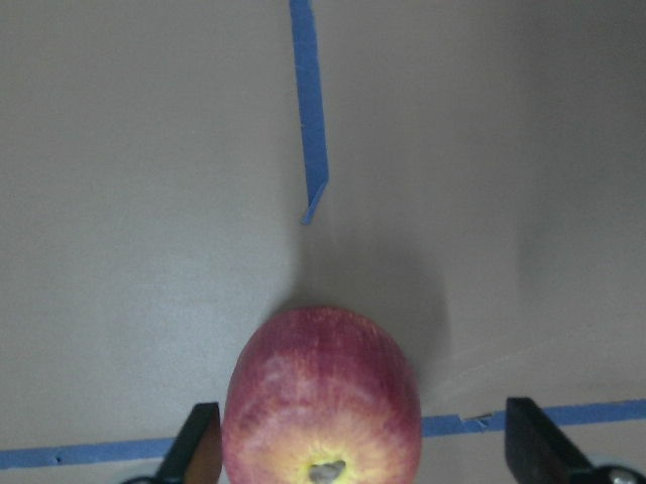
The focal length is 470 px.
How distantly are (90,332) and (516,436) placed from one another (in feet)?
0.593

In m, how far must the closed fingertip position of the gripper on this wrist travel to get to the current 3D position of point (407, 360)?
0.053

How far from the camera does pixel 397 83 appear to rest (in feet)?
0.637

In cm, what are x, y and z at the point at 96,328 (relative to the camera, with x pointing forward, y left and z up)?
(21.4, 10.4, -3.9)

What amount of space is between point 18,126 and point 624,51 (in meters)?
0.256

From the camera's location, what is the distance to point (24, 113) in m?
0.201

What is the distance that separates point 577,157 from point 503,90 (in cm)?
4.3

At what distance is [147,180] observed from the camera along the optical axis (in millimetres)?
203

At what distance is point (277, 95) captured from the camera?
0.196 m

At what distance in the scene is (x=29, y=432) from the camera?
0.729ft

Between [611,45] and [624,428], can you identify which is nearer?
[611,45]

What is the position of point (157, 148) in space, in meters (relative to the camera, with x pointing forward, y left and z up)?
(0.201, 0.072, 0.040)

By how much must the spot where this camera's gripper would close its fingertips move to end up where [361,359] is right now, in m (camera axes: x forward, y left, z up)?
(-0.001, -0.001, 0.018)

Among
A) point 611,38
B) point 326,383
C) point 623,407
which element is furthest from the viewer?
point 623,407

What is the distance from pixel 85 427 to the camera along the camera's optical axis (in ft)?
0.724

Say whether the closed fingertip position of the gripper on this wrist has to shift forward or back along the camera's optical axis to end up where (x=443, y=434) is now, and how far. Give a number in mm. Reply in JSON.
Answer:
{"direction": "forward", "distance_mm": 55}

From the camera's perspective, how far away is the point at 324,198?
202 mm

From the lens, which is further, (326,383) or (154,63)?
(154,63)

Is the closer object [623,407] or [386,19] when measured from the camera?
[386,19]

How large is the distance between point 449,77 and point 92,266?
0.574 ft

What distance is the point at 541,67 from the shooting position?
0.192 meters

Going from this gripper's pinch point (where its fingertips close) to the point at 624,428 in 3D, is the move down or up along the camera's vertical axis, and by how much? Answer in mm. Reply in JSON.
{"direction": "down", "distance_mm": 27}

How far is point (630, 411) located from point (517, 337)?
64 mm

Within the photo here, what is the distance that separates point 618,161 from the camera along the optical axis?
196mm

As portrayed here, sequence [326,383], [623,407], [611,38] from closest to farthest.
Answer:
[326,383] < [611,38] < [623,407]

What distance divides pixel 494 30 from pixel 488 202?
70 millimetres

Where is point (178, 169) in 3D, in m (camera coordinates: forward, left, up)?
(0.202, 0.063, 0.031)
